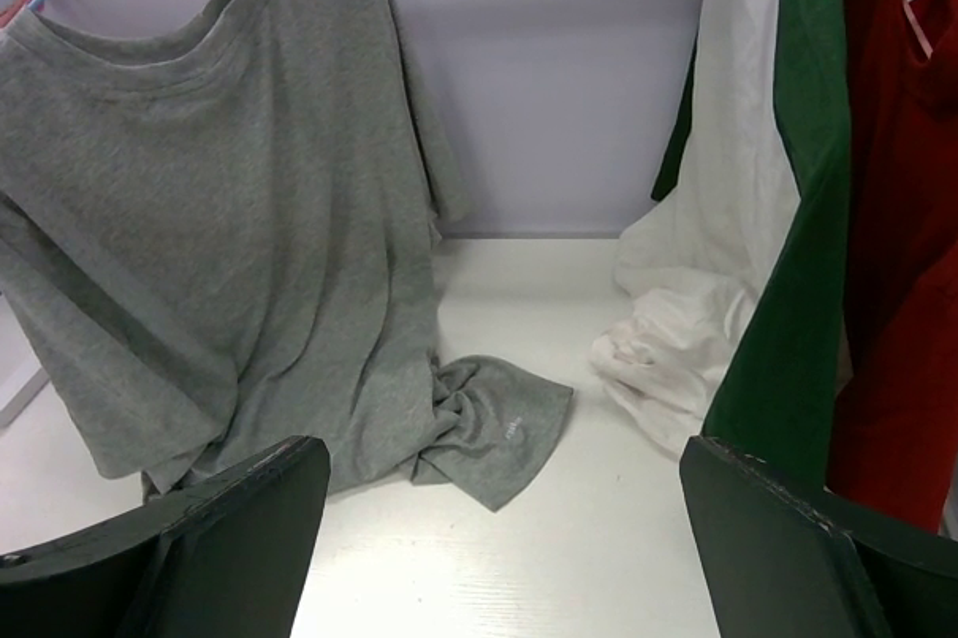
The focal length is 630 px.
**Question:** Give the lateral move that would center the gripper on the red garment located at (935, 224).
**Answer:** 247 mm to the right

**Question:** How far in front of the end effector tip, along its axis, is the red garment located at (935, 224)?
**Answer:** around 212 mm

